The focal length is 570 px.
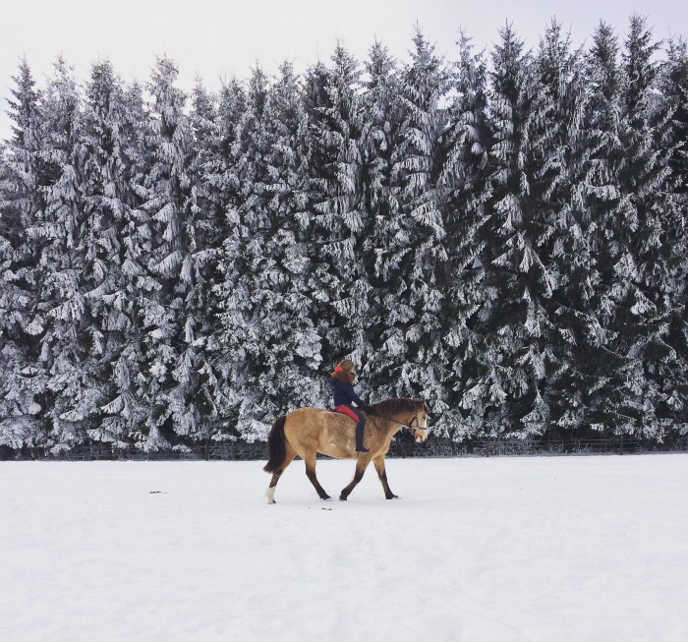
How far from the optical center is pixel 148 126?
1128 inches

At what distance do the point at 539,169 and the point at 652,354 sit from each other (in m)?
9.62

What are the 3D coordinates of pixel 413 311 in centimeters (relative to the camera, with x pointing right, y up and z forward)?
(313, 44, 2564)

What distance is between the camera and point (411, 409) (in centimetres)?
1102

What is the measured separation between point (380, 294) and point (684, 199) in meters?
14.1

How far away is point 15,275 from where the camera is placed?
28.1 m

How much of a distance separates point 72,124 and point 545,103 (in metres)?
23.8

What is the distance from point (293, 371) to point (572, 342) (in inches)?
478

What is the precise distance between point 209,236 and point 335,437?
20266 mm

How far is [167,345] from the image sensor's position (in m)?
26.7

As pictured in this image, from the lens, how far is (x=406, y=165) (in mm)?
26484

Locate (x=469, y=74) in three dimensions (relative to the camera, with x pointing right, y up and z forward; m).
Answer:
(6.16, 12.14, 27.95)

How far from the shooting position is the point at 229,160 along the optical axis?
94.4 ft

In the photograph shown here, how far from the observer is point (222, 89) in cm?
3109

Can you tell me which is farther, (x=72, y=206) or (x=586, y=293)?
(x=72, y=206)

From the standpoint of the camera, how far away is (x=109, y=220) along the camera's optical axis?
94.4 ft

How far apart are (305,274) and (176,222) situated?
7.03 metres

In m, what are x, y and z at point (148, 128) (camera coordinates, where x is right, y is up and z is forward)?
(-9.93, 9.80, 28.92)

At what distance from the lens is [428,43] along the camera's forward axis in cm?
2788
